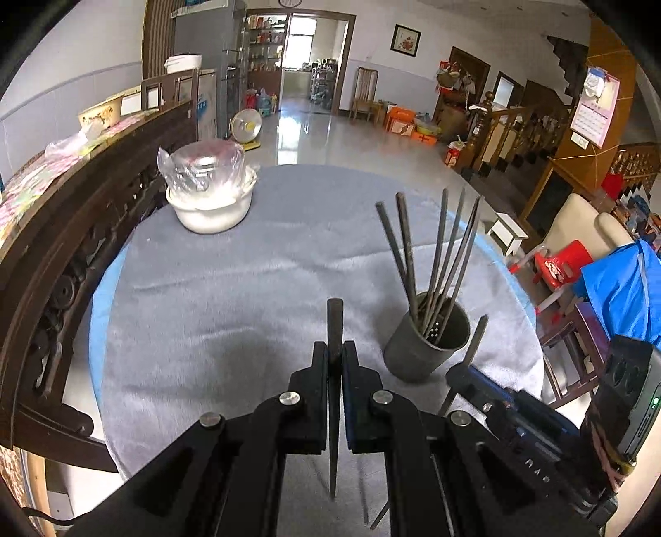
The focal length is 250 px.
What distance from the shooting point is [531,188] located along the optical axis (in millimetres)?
1948

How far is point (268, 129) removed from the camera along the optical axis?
9.074ft

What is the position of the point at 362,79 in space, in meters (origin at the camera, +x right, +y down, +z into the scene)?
(0.538, -3.360, 3.146)

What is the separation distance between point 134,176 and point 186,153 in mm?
207

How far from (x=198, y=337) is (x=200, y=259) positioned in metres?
0.15

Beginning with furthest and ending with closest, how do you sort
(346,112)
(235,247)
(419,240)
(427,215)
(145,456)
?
(346,112) → (427,215) → (419,240) → (235,247) → (145,456)

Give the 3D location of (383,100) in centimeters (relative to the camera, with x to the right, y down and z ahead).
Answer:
(91.2, -312.7, 344.5)

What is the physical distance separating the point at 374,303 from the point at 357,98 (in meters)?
4.35

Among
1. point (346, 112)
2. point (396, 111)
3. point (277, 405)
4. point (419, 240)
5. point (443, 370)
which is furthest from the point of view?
point (346, 112)

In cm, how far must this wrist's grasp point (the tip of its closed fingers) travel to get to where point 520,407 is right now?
15.7

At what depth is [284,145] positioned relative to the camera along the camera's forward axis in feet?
7.86

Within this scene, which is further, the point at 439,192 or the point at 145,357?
the point at 439,192

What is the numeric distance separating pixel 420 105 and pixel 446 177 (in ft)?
7.38

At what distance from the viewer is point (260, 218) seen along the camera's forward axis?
485 mm

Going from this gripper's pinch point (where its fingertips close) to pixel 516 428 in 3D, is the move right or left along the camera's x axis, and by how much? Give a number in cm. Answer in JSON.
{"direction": "right", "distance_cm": 9.7}

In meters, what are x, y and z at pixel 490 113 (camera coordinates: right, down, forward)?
(1.805, -1.911, 1.935)

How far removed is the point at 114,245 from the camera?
1.226ft

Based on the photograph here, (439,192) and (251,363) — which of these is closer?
(251,363)

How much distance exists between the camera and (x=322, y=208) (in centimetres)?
53.7

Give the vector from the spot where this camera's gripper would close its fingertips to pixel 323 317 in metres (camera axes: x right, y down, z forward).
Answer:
(-0.008, 0.013, 0.225)

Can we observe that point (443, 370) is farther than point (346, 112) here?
No

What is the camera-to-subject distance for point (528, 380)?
1.020ft

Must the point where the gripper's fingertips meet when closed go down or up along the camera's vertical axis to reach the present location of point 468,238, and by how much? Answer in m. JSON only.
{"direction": "up", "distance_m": 0.087}

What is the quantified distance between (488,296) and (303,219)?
40.6cm

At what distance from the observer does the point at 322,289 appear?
39.0cm

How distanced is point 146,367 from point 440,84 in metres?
5.21

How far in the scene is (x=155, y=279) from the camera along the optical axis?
0.35 m
